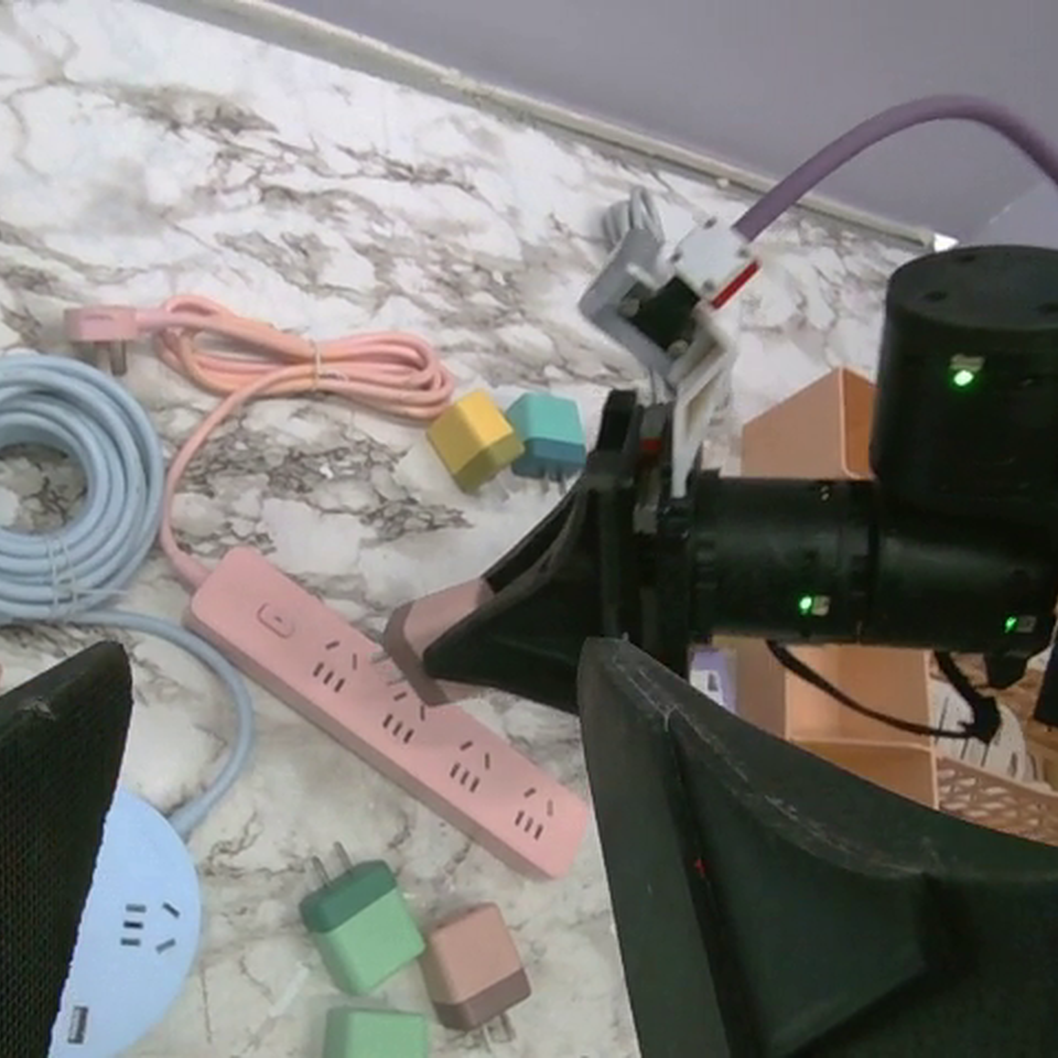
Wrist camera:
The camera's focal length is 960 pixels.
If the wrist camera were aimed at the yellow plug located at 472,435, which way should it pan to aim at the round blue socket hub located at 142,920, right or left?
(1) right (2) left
(2) left
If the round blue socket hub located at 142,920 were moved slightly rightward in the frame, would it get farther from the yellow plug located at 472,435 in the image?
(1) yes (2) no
(2) no
